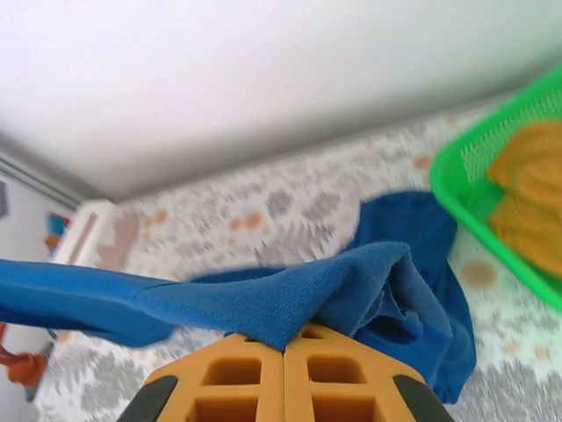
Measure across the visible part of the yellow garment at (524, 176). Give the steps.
Real size ≈ 16.6 cm
Edge pixels: (524, 127), (524, 257)
Size in pixels = 257 − 127 = 130 px
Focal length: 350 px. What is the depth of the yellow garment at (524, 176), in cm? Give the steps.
Distance = focal length × real size ÷ size in pixels = 350 × 16.6 ÷ 130 = 44.7 cm
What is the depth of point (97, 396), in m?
0.635
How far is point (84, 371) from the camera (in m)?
0.681
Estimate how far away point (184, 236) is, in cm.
73.7
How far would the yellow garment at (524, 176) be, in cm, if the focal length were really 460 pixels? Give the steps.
Distance = focal length × real size ÷ size in pixels = 460 × 16.6 ÷ 130 = 58.7 cm
